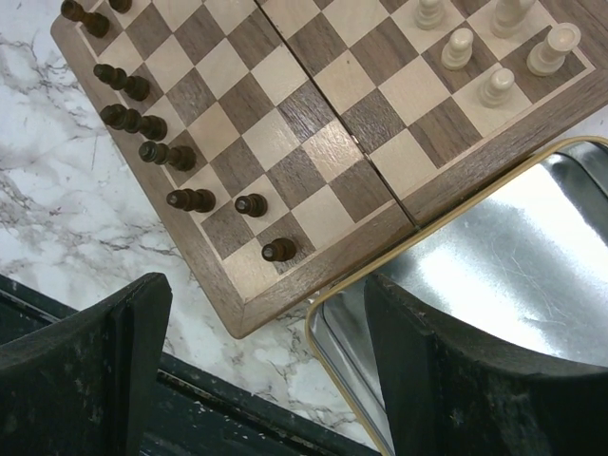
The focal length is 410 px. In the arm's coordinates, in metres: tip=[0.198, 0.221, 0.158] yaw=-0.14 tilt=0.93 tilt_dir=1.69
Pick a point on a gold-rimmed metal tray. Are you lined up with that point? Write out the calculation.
Gold-rimmed metal tray: pixel (530, 256)
Spot straight below the gripper: (333, 262)
Error right in the image ≈ 0.115 m
Error up in the image ≈ 0.003 m
Image right, in the arm's axes = (cos(yaw), sin(yaw)) = (cos(-0.14), sin(-0.14)) = (0.990, -0.140)
Image up, in the arm's axes = (-sin(yaw), cos(yaw)) = (0.140, 0.990)
Move = error right × image right + error up × image up = 0.115 × (0.990, -0.140) + 0.003 × (0.140, 0.990) = (0.114, -0.013) m
New position = tip + move = (0.198, 0.221) + (0.114, -0.013) = (0.312, 0.208) m
Length of the move = √(0.114² + (-0.013)²) = 0.115 m
Lined up (within 0.02 m)? 0.115 ≥ 0.02, so no
